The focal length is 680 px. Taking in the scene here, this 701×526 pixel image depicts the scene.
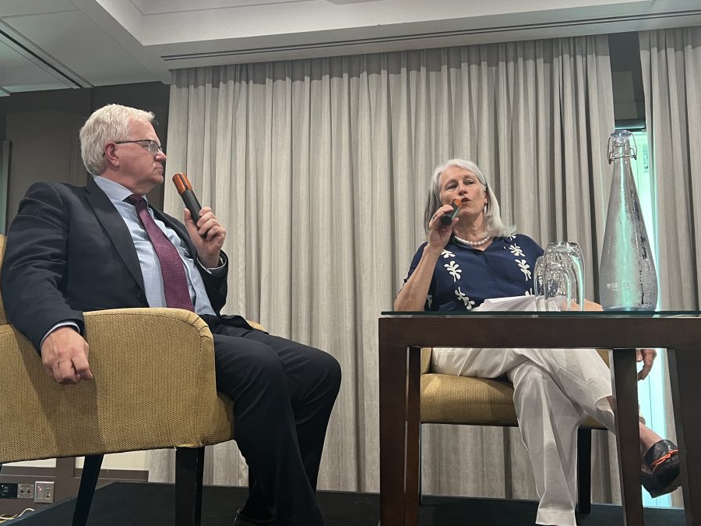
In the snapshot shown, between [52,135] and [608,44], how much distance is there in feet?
9.01

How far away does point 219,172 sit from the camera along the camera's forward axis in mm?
3267

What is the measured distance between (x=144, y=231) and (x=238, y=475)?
158 centimetres

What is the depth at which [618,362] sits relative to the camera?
4.71 feet

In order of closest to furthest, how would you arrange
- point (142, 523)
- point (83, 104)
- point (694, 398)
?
point (694, 398)
point (142, 523)
point (83, 104)

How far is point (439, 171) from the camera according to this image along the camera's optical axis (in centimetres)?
256

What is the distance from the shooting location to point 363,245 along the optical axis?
10.3 feet

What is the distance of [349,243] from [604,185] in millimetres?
1135

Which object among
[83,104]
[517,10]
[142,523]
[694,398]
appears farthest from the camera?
[83,104]

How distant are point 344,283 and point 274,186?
59 cm

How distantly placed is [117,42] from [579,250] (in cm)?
234

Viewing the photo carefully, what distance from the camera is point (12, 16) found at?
9.03 feet

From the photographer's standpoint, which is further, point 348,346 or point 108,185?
point 348,346

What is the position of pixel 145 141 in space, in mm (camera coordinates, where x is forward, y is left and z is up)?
(1981, 606, 359)

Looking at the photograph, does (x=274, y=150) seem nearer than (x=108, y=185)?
No

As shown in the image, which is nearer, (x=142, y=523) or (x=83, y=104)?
(x=142, y=523)

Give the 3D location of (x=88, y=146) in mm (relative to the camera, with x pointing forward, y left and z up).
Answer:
(1980, 777, 347)

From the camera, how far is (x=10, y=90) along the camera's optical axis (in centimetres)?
351

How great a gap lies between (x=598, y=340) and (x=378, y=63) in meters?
2.28

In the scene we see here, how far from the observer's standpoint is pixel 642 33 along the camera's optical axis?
3.09 meters

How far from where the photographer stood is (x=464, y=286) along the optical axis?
7.25ft

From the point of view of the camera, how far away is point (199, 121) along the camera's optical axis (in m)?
3.35

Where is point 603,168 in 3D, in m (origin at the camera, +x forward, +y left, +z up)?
(3.04, -1.09, 0.41)
